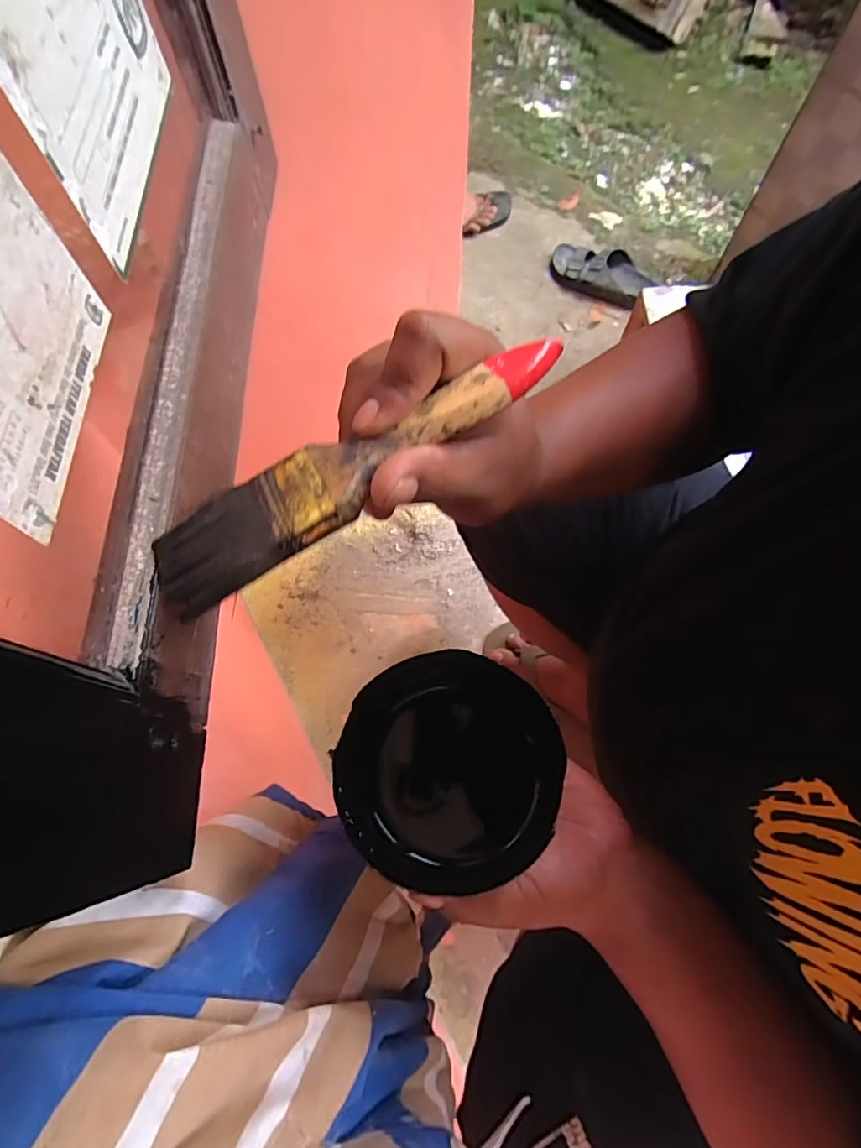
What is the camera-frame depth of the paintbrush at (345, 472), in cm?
20.7
